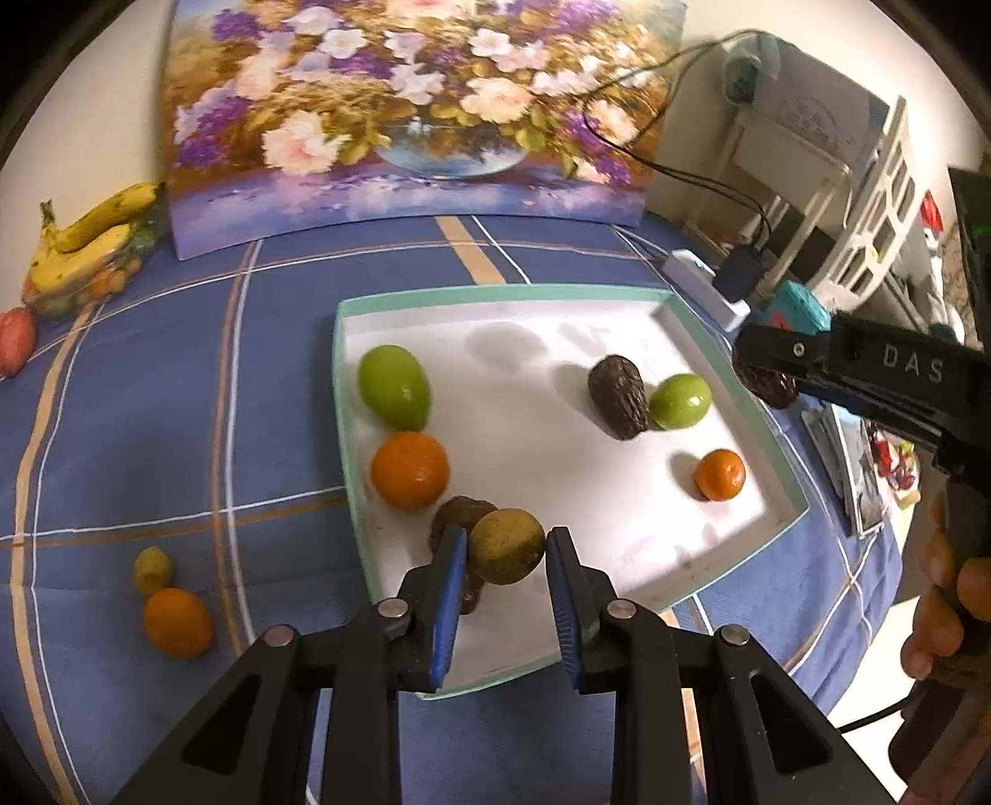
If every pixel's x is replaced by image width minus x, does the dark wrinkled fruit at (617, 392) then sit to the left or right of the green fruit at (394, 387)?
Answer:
left
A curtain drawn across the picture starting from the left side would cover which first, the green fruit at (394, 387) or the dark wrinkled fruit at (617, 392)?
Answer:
the green fruit
